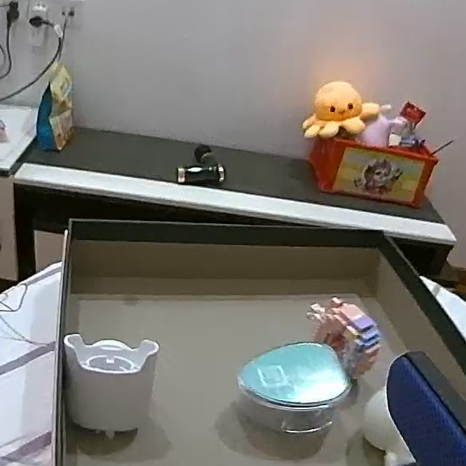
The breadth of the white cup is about 2 in.
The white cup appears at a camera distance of 10 in.
